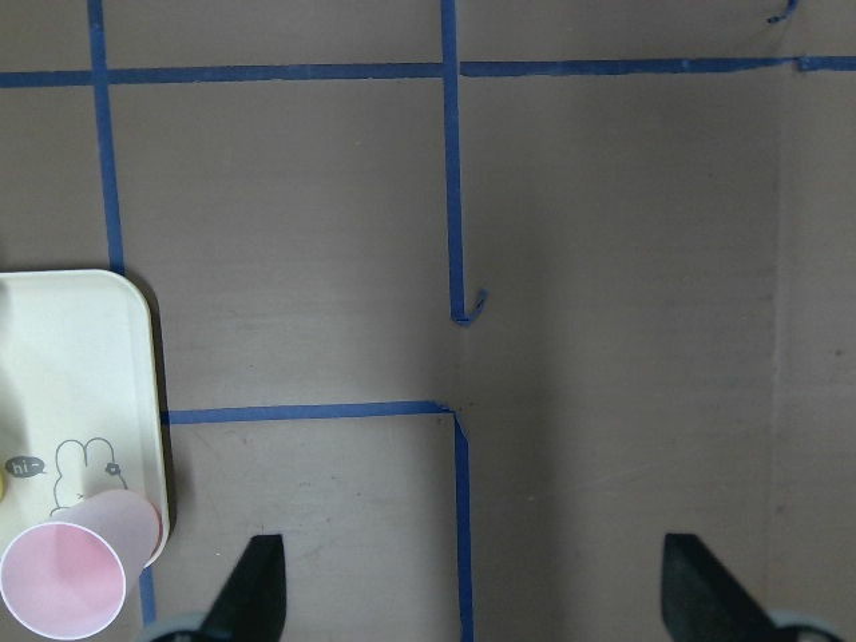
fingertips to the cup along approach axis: 0.254 m
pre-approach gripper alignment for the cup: left by 0.266 m; down by 0.144 m
